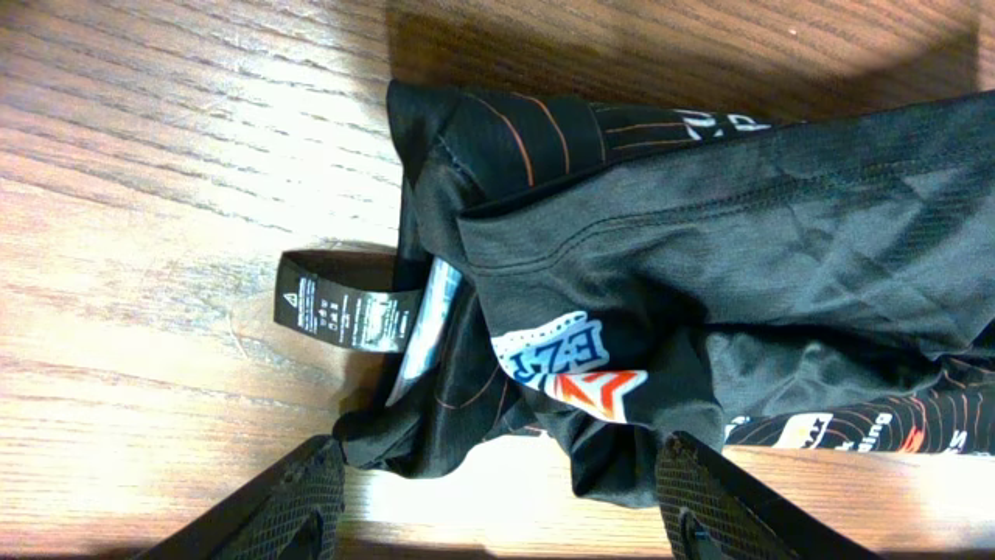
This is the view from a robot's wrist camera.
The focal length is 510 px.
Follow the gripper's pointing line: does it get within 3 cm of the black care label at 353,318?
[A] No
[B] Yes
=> [A] No
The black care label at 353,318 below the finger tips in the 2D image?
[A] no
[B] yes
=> [A] no
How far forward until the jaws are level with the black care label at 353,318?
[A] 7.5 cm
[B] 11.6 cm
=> [A] 7.5 cm
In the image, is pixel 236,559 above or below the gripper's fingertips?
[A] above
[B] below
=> [B] below
